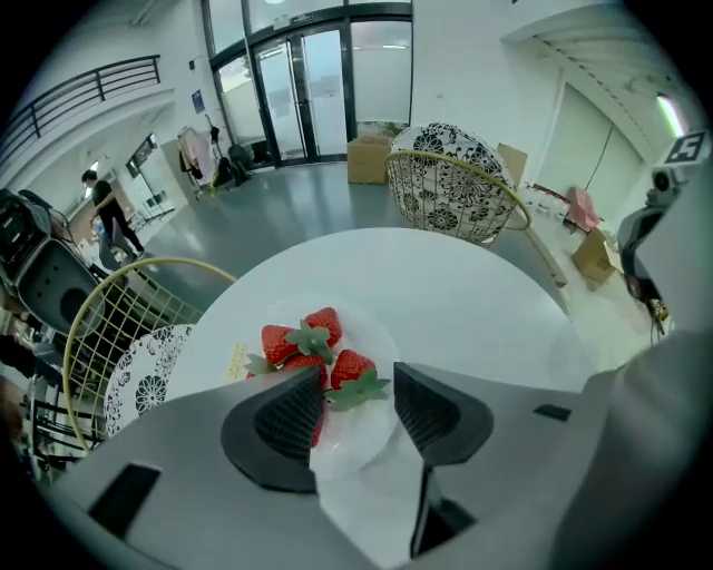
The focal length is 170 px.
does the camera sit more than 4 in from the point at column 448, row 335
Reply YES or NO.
YES
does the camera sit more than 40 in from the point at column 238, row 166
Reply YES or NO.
YES
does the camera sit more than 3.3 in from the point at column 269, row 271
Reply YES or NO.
YES
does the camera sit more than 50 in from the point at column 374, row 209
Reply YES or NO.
YES
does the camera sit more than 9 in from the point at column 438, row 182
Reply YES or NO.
YES
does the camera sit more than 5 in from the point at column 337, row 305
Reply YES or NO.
YES
